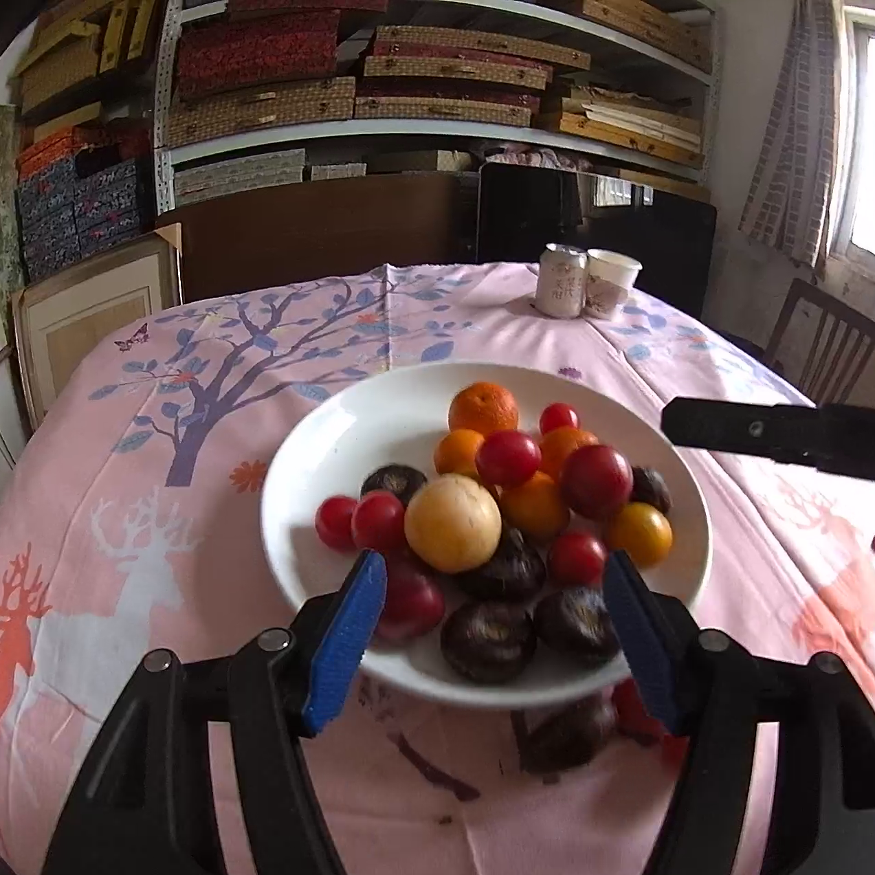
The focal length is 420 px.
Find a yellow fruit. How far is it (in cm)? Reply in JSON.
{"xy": [451, 522], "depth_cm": 16.7}
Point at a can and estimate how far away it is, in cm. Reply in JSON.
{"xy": [561, 274], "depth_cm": 49.6}
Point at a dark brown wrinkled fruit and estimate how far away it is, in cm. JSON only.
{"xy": [489, 640], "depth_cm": 16.2}
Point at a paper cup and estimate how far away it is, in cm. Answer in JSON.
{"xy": [611, 274], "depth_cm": 50.0}
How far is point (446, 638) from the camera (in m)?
0.16
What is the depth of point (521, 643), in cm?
16.3
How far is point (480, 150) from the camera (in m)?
1.13
